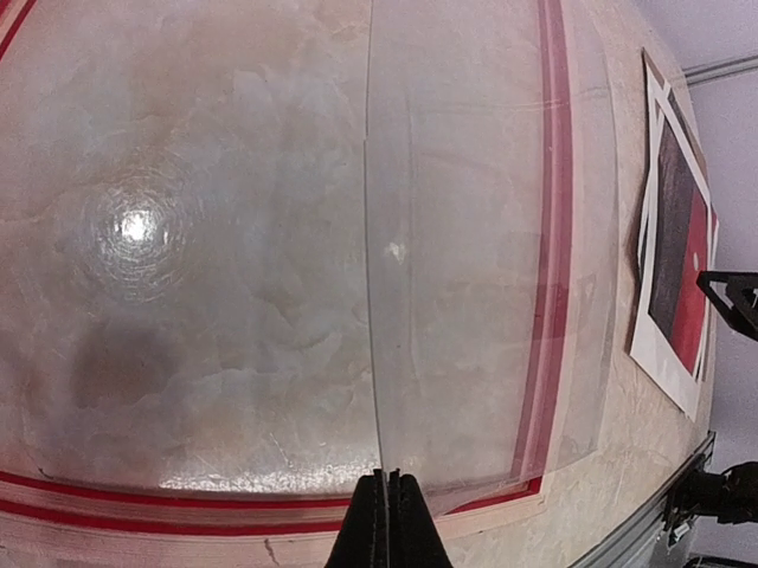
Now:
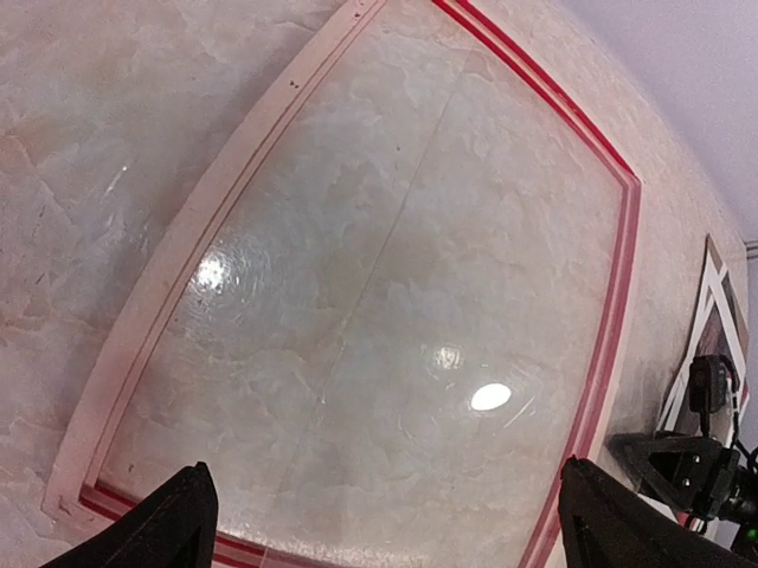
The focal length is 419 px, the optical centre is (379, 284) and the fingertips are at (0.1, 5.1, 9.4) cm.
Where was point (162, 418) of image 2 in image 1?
out of view
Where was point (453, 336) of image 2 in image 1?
[340, 128]
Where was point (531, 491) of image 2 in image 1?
[508, 336]
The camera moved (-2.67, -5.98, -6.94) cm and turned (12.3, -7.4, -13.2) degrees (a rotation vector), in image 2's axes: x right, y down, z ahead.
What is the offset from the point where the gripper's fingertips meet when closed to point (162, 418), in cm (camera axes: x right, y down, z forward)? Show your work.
Match in image 1: out of view, so can't triangulate
Depth ≈ 17.3 cm
Right of the camera ≈ -10.3 cm
Down from the camera ≈ 6.3 cm
From the fingertips = (right, down, depth) - fingertips = (-10.3, 6.3, 17.3) - (0.1, 5.1, 9.4) = (-10.4, 1.2, 7.9) cm
Between the fingers? no
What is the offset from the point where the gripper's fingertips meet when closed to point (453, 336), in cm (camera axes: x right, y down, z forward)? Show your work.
Match in image 1: (340, 128)
Lens distortion: small
Corrected for the turn = (340, 128) rotated by (-12.3, 7.4, 13.2) degrees = (419, 225)
Shift in y = 225 - 336 = -111 px
Pixels from centre = 225 - 284 = -59 px
Depth = (focal length * move down - pixels from centre * move ahead) / shift = (419 * (-5.98) - (-59) * (-6.94)) / (-111) = (-2505.62 - 409.46) / (-111) = -2915.08 / (-111) = 26.3 cm
Right of the camera = (x - centre x) * depth / focal length = (453 - 379) * 26.3 / 419 = 4.6 cm
Down from the camera = (y - centre y) * depth / focal length = (336 - 284) * 26.3 / 419 = 3.3 cm
From the fingertips = (right, down, depth) - fingertips = (4.6, 3.3, 26.3) - (0.1, 5.1, 9.4) = (4.5, -1.8, 16.9) cm
Between the fingers? no
